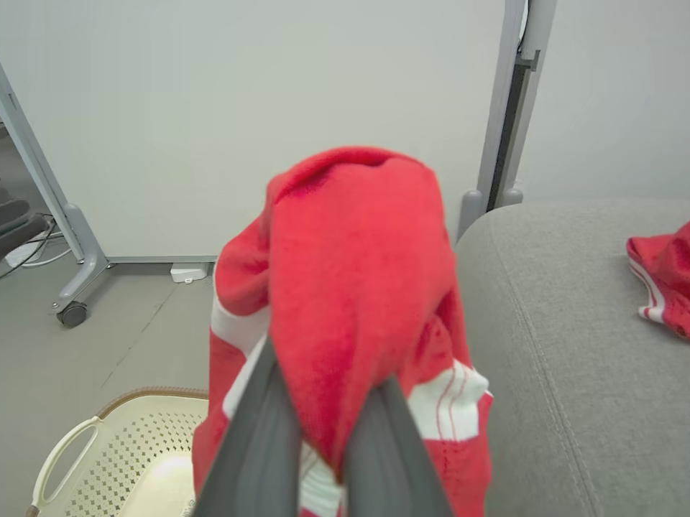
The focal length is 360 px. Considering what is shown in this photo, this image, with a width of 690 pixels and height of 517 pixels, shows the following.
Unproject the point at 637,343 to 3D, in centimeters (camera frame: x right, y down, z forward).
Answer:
(21.7, 6.3, 26.4)

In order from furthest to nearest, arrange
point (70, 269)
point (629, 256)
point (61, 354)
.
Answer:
point (70, 269)
point (61, 354)
point (629, 256)

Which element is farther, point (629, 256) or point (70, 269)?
point (70, 269)

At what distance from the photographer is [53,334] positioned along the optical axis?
786 mm

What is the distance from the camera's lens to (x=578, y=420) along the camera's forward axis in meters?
0.239

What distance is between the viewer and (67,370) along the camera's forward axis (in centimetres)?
69.9

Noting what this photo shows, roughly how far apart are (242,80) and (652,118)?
0.749m

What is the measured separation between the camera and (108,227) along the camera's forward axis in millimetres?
851

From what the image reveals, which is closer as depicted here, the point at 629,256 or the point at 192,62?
the point at 629,256

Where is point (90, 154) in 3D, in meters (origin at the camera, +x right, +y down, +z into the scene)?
(-0.563, -0.230, 0.734)

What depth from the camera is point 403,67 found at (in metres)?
0.611

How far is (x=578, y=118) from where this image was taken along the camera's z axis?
64.6 centimetres

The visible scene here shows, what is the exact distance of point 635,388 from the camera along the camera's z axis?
0.239m

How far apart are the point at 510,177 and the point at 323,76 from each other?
16.50 inches

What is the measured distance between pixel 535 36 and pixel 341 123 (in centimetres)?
35.1

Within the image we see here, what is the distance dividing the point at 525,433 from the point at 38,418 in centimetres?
81.2

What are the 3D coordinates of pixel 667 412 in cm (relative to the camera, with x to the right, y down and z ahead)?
(20.4, 9.8, 22.2)

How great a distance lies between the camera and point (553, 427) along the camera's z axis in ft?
0.810

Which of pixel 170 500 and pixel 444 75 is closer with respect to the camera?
pixel 170 500

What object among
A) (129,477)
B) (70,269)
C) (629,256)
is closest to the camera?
(629,256)

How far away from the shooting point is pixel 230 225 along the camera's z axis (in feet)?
2.716

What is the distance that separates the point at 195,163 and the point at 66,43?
31.0 centimetres

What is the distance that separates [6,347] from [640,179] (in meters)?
1.435
